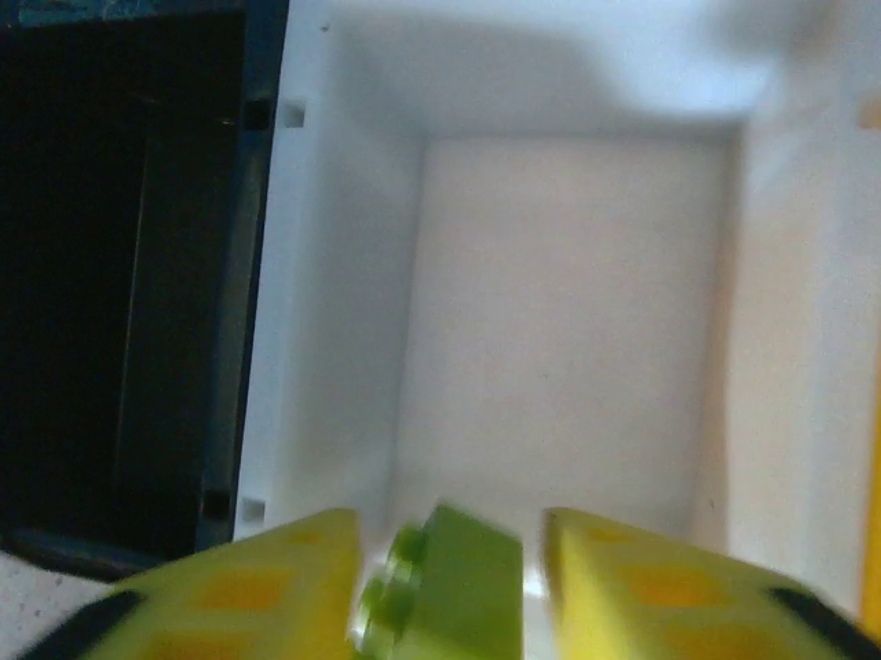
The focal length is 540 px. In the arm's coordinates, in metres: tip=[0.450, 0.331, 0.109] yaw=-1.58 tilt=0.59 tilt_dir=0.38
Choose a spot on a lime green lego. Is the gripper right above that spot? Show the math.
Lime green lego: pixel (468, 564)
Spot straight below the gripper: (450, 535)
Error right in the picture ≈ 0.004 m
Error up in the picture ≈ -0.004 m
Picture right, in the arm's axes = (cos(yaw), sin(yaw)) = (cos(-1.58), sin(-1.58)) = (-0.009, -1.000)
Picture up, in the arm's axes = (-sin(yaw), cos(yaw)) = (1.000, -0.009)
Move = error right × picture right + error up × picture up = 0.004 × (-0.009, -1.000) + (-0.004) × (1.000, -0.009) = (-0.004, -0.004) m
New position = tip + move = (0.450, 0.331) + (-0.004, -0.004) = (0.446, 0.327) m
Distance to move = √((-0.004)² + (-0.004)²) = 0.006 m
Lined up (within 0.02 m)? 0.006 < 0.02, so yes
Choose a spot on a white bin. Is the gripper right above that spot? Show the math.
White bin: pixel (346, 316)
Spot straight below the gripper: (450, 535)
Error right in the picture ≈ -0.037 m
Error up in the picture ≈ 0.044 m
Picture right, in the arm's axes = (cos(yaw), sin(yaw)) = (cos(-1.58), sin(-1.58)) = (-0.009, -1.000)
Picture up, in the arm's axes = (-sin(yaw), cos(yaw)) = (1.000, -0.009)
Move = error right × picture right + error up × picture up = -0.037 × (-0.009, -1.000) + 0.044 × (1.000, -0.009) = (0.044, 0.037) m
New position = tip + move = (0.450, 0.331) + (0.044, 0.037) = (0.494, 0.368) m
Distance to move = √(0.044² + 0.037²) = 0.057 m
Lined up (within 0.02 m)? 0.057 ≥ 0.02, so no
